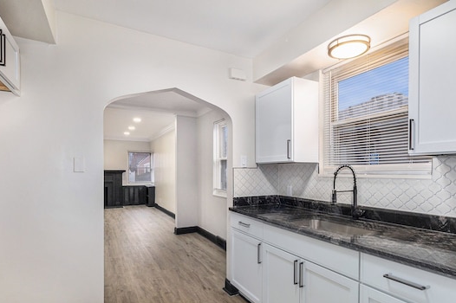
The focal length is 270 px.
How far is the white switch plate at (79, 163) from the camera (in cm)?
230.5
